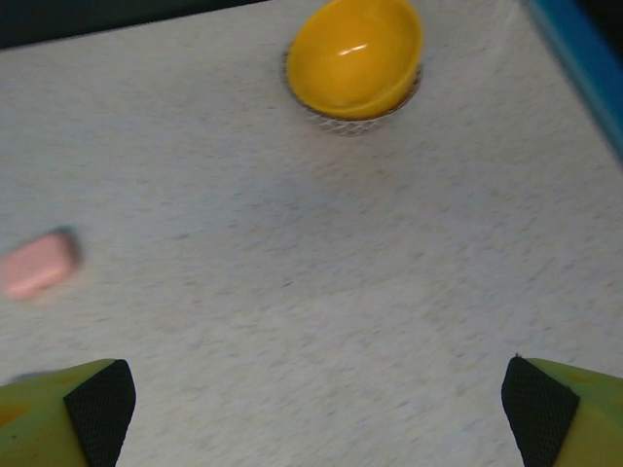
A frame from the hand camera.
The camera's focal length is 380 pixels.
Seen from the camera, the surface at (243, 56) lies at a depth of 415 mm.
Seen from the camera, the surface at (322, 254) lies at a depth of 321 mm.
Seen from the camera, the surface at (210, 239) lies at a depth of 332 mm.
Seen from the camera, the surface at (326, 15) lies at a depth of 326 mm.
Seen from the camera, the surface at (408, 253) lies at a depth of 317 mm.
